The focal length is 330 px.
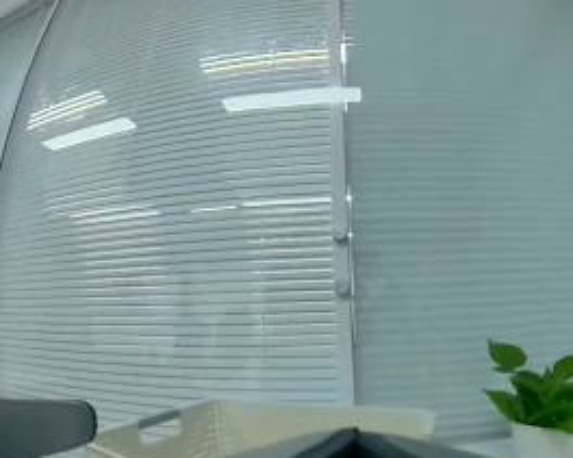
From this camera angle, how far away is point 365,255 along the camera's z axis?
0.639 m

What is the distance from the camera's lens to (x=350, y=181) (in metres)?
0.686

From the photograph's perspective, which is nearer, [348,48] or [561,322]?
[561,322]

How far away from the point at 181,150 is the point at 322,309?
1.640ft

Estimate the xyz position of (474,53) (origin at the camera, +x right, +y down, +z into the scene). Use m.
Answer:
(0.442, -0.463, 0.698)

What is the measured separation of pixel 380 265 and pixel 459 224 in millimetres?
185

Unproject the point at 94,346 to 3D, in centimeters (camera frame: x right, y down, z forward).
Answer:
(-47.2, 26.3, 74.3)

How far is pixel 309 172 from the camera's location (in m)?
0.711

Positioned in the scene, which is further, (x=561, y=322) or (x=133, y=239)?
(x=133, y=239)

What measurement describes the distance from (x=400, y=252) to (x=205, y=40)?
2.541 feet

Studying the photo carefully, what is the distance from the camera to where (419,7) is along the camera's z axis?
773mm

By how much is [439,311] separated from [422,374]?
0.130 meters

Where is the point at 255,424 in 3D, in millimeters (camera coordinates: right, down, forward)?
(-60, 296, 461)

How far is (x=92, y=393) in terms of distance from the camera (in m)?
0.718

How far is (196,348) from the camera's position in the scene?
67.9cm

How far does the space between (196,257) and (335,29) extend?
644 mm

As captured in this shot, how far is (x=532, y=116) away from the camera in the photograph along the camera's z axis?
62.0cm

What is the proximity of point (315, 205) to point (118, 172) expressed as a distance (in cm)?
51.7

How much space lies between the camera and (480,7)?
0.734 meters

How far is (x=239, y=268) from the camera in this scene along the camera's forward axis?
69.8 centimetres

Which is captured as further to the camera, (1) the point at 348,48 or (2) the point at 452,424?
(1) the point at 348,48
